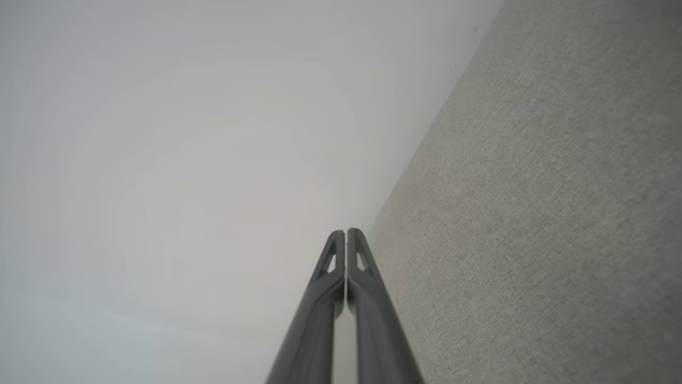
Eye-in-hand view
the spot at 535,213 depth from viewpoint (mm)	178
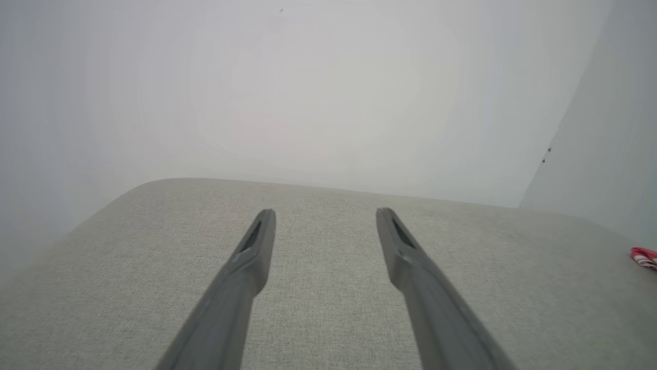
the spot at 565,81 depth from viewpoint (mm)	671
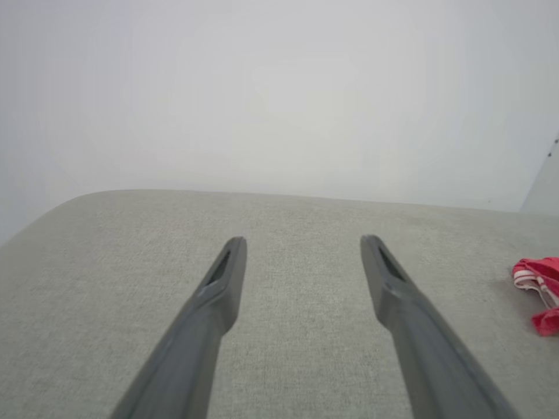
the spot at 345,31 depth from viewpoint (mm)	541
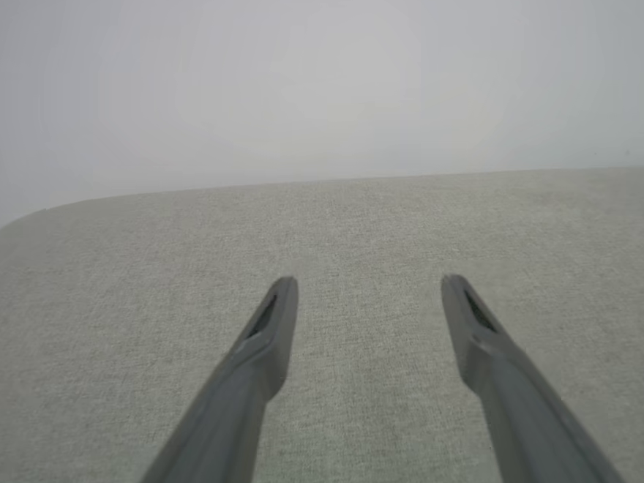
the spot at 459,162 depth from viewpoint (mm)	600
